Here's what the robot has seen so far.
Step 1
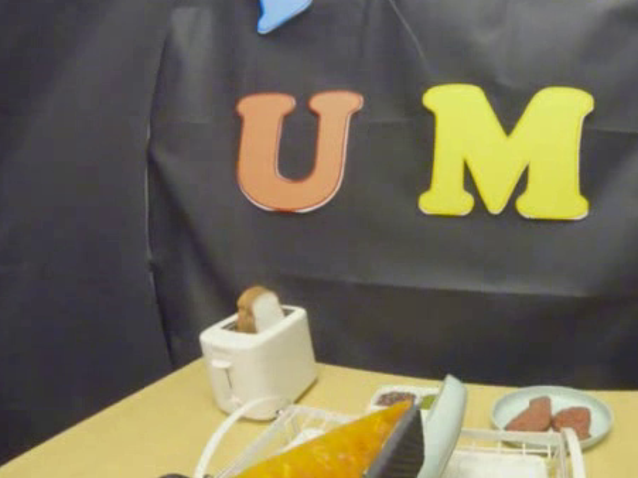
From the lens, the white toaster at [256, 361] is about 26.6 inches away.
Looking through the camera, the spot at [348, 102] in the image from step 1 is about 37.2 inches away.
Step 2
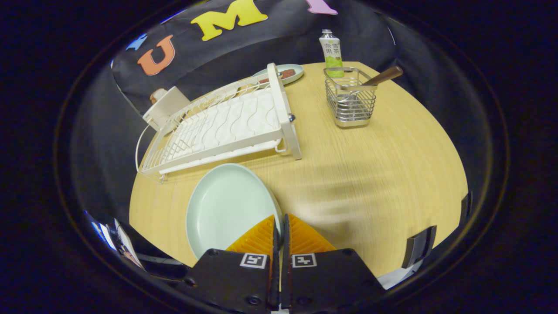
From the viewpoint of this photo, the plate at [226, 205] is 7.5 inches away.
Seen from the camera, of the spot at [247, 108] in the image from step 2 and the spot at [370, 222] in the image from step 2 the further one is the spot at [247, 108] in the image from step 2.
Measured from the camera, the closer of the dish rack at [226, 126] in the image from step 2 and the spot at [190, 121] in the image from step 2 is the dish rack at [226, 126] in the image from step 2.
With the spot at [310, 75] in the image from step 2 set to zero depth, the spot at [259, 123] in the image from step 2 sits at -4.5 inches.
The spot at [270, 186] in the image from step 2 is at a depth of 8.3 inches.
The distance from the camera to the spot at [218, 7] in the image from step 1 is 41.8 inches.
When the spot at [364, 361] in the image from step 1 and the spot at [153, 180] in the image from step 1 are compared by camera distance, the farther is the spot at [153, 180] in the image from step 1.
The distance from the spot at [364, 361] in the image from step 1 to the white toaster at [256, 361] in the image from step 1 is 14.7 inches.
